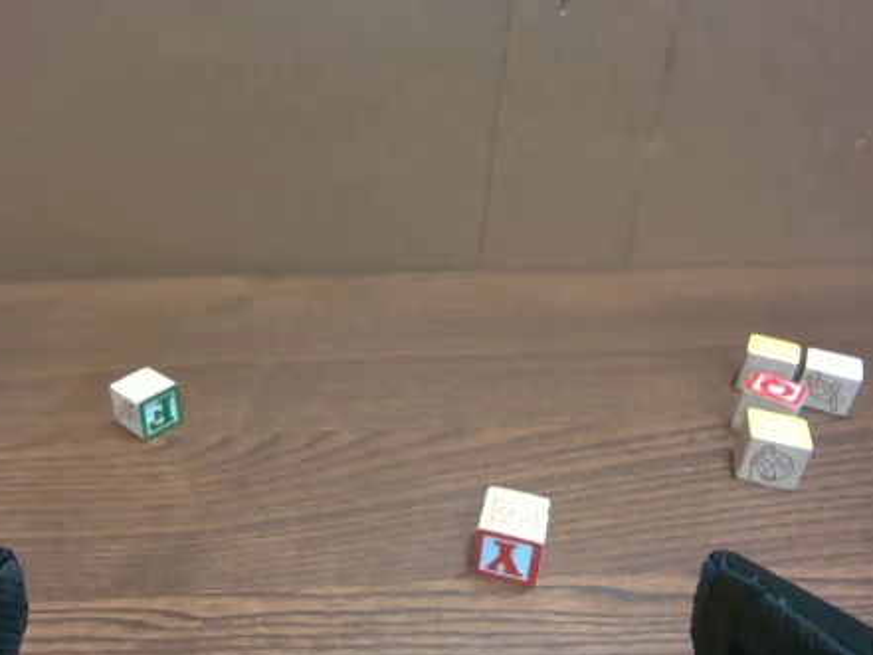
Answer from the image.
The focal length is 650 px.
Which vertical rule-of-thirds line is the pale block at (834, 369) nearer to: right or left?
Right.
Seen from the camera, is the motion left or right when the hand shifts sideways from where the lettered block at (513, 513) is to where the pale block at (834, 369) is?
Right.
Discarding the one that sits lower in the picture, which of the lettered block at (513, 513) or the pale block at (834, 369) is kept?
The pale block.
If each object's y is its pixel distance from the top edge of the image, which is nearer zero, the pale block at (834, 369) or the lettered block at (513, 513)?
The pale block.
